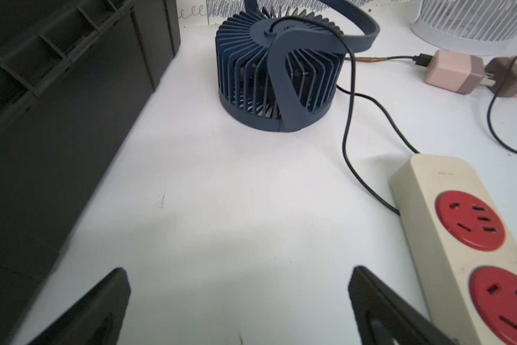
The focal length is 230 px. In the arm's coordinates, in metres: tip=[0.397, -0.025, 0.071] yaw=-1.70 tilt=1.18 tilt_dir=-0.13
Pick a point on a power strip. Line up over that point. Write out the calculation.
Power strip: pixel (489, 306)
Spot straight below the gripper: (241, 306)
Error right in the image ≈ 0.124 m
Error up in the image ≈ -0.005 m
Image right, in the arm's axes = (cos(yaw), sin(yaw)) = (cos(-1.70), sin(-1.70)) = (-0.129, -0.992)
Image up, in the arm's axes = (-sin(yaw), cos(yaw)) = (0.992, -0.129)
Move = error right · image right + error up · image up = 0.124 · (-0.129, -0.992) + (-0.005) · (0.992, -0.129) = (-0.021, -0.122) m
New position = tip + move = (0.397, -0.025) + (-0.021, -0.122) = (0.376, -0.147) m
Distance to move = √((-0.021)² + (-0.122)²) = 0.124 m
Already lined up (within 0.02 m)? 0.124 ≥ 0.02, so no
